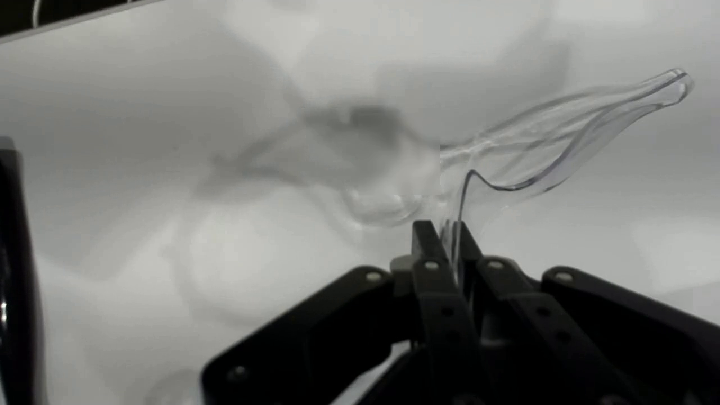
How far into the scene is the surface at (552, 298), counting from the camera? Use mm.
~104 millimeters
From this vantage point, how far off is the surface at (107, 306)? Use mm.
~239 millimeters
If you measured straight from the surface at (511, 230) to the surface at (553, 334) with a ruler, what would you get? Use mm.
~184 millimeters
